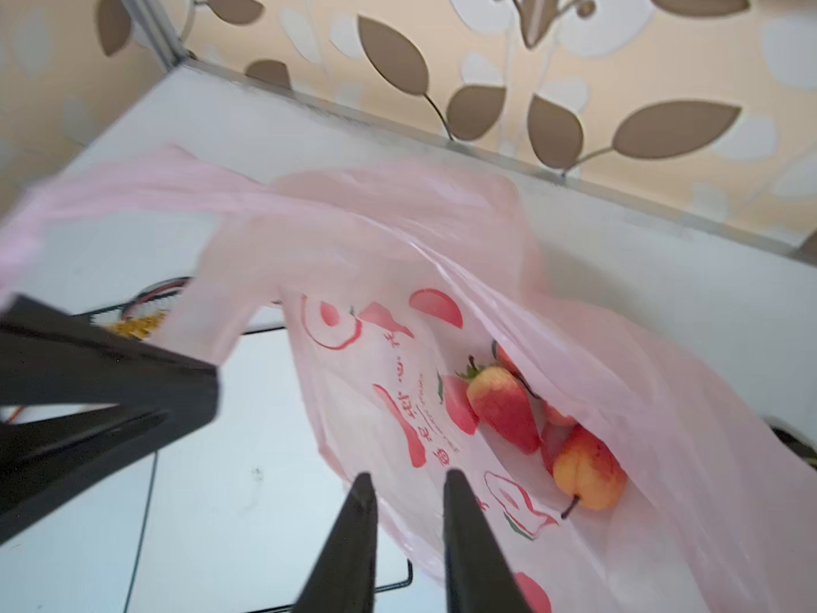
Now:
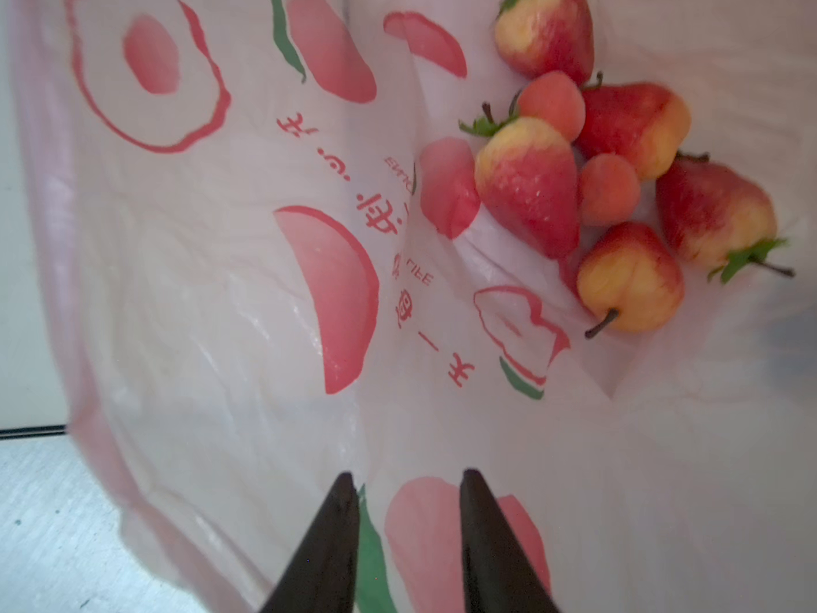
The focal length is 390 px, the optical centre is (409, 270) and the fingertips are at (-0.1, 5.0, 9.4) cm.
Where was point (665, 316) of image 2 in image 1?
[611, 500]
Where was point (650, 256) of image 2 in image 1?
[588, 455]
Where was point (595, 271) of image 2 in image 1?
[555, 467]
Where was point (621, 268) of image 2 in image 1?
[568, 467]
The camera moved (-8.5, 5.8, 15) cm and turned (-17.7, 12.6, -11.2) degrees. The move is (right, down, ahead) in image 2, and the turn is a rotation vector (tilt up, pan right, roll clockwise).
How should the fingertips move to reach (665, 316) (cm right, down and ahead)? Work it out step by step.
Same point in image 1: (611, 500)
Lens distortion: small
Corrected for the turn = (611, 500) rotated by (17.7, -12.6, 11.2) degrees = (467, 369)
Disparity in x = 467 − 665 = -198 px
Pixels from centre = 467 − 409 = 58 px
Depth = (focal length × move right − pixels from centre × move ahead) / disparity = (390 × (-8.5) − 58 × 15) / (-198) = (-3315 − 870) / (-198) = -4185 / (-198) = 21.1 cm
Right of the camera = (x − centre x) × depth / focal length = (665 − 409) × 21.1 / 390 = 13.9 cm
Down from the camera = (y − centre y) × depth / focal length = (316 − 270) × 21.1 / 390 = 2.5 cm
Offset = (right, down, depth) − fingertips = (13.9, 2.5, 21.1) − (-0.1, 5.0, 9.4) = (14.0, -2.5, 11.7) cm
Would the fingertips close on that exact spot? no
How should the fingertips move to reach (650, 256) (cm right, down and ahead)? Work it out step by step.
Same point in image 1: (588, 455)
Lens distortion: small
Corrected for the turn = (588, 455) rotated by (17.7, -12.6, 11.2) degrees = (459, 335)
Disparity in x = 459 − 650 = -191 px
Pixels from centre = 459 − 409 = 50 px
Depth = (focal length × move right − pixels from centre × move ahead) / disparity = (390 × (-8.5) − 50 × 15) / (-191) = (-3315 − 750) / (-191) = -4065 / (-191) = 21.3 cm
Right of the camera = (x − centre x) × depth / focal length = (650 − 409) × 21.3 / 390 = 13.2 cm
Down from the camera = (y − centre y) × depth / focal length = (256 − 270) × 21.3 / 390 = -0.8 cm
Offset = (right, down, depth) − fingertips = (13.2, -0.8, 21.3) − (-0.1, 5.0, 9.4) = (13.3, -5.8, 11.9) cm
Would the fingertips close on that exact spot? no
